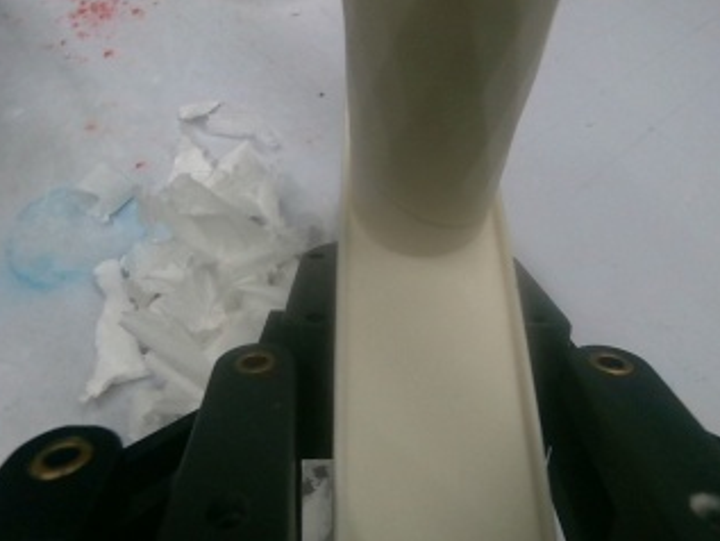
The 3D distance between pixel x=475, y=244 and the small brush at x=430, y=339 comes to 2.2 centimetres.
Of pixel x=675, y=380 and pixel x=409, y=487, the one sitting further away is pixel x=675, y=380.
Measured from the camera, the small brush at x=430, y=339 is 7.8 centimetres away.
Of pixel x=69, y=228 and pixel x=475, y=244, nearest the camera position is pixel x=475, y=244.
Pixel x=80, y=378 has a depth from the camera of 15.1 centimetres.
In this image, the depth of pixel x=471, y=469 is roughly 6.6 centimetres.
